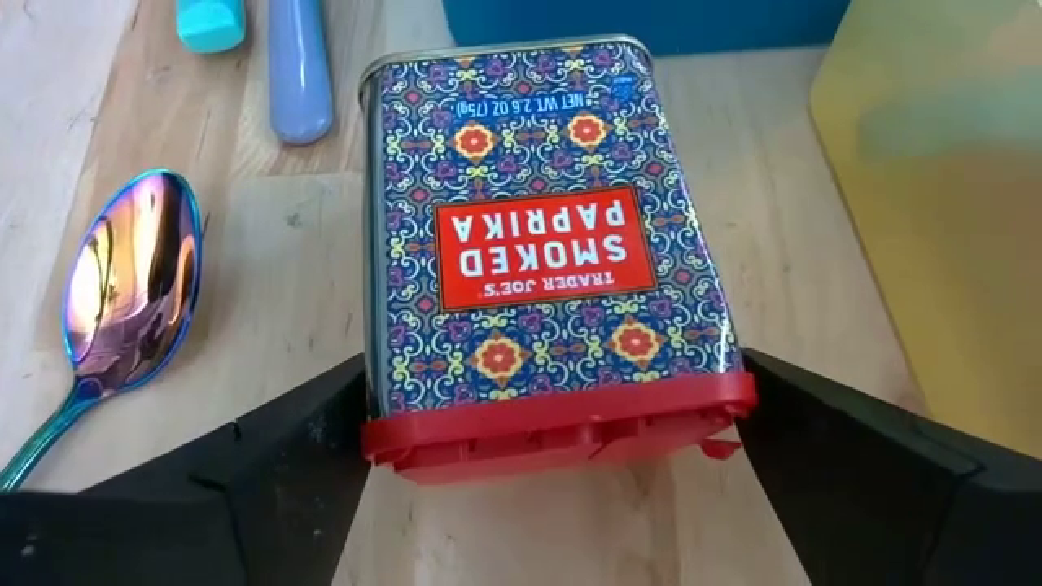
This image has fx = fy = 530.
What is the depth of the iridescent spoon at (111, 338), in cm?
11.6
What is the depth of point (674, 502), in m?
0.119
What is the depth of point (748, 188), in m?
0.153
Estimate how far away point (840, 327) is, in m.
0.136
